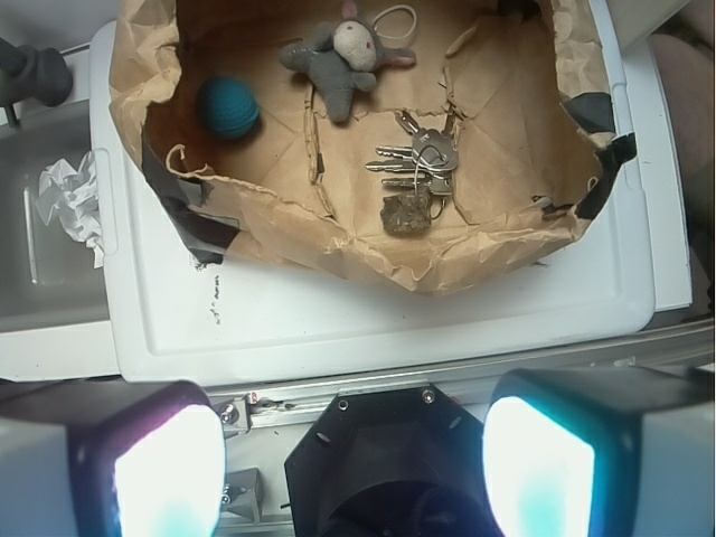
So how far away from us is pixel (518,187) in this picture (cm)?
26.4 cm.

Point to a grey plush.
(339,58)

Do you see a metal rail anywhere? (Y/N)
Y.

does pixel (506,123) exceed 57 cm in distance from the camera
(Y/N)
N.

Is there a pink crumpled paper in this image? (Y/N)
N.

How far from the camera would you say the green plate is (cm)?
I can't tell, because I don't see any green plate.

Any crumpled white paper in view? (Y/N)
Y.

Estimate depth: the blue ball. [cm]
23.8 cm.

